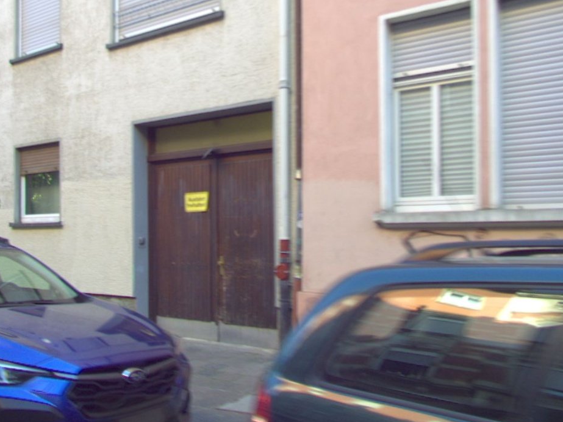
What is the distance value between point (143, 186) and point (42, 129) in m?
2.37

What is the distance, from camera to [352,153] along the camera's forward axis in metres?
6.41

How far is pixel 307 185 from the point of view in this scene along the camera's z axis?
6690 millimetres

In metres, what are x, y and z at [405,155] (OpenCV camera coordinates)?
(1.25, -0.55, 6.41)

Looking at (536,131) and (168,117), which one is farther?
(168,117)

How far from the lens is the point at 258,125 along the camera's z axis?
774 centimetres

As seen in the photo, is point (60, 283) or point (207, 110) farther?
point (207, 110)

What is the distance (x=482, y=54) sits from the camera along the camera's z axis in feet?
19.0

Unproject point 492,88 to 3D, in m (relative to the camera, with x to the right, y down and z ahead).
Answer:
(1.86, -1.07, 5.73)

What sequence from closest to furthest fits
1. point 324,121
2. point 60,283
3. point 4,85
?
point 60,283 < point 324,121 < point 4,85

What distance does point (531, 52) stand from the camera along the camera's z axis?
5.72m

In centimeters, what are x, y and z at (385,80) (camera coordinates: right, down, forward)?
(102, -127, 626)

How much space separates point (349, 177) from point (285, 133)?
100 centimetres

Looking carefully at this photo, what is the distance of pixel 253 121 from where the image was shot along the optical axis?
7711 millimetres

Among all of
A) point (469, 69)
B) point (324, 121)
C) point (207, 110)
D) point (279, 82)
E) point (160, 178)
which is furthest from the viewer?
point (160, 178)

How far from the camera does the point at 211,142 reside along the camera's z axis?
8033 mm

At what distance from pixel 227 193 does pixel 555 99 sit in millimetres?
3924

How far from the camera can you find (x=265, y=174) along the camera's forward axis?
766 cm

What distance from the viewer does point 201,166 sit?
816 centimetres

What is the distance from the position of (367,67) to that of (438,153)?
111 cm

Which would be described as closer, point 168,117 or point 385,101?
point 385,101

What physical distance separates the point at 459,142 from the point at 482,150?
283 mm

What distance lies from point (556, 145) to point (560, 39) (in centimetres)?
90
